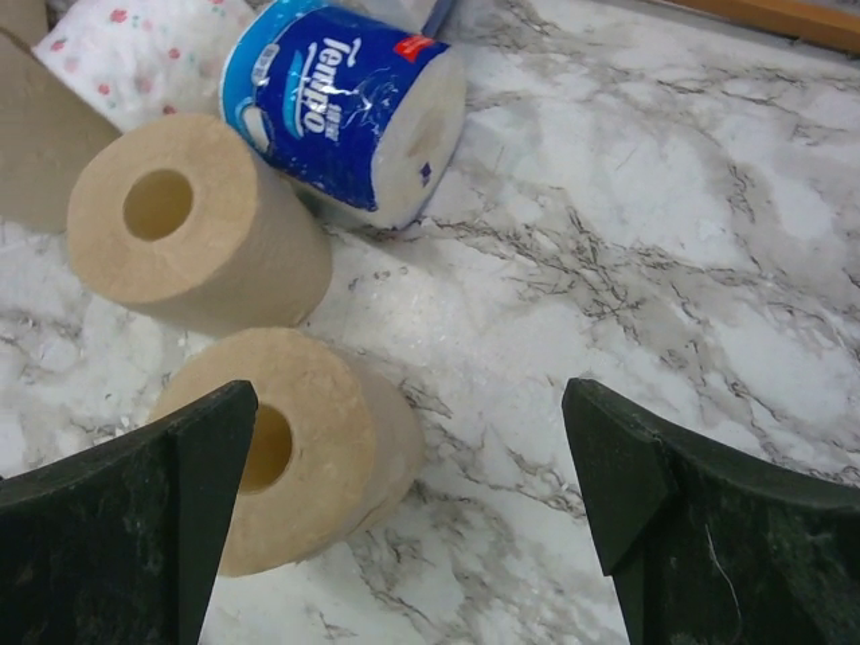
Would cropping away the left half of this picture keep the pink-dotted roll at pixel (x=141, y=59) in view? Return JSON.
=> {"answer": "no"}
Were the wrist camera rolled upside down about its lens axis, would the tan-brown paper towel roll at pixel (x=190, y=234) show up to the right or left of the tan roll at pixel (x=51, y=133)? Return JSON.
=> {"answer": "left"}
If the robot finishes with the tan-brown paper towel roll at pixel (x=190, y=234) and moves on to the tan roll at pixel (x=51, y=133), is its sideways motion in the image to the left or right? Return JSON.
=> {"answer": "left"}
